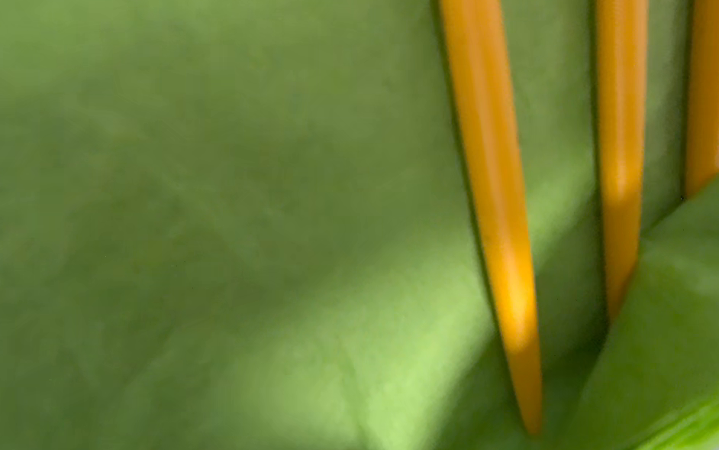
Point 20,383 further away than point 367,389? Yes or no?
no
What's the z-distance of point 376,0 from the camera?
64 millimetres
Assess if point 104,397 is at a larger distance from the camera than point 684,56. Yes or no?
no
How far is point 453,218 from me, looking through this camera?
82 millimetres
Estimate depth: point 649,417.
89 millimetres
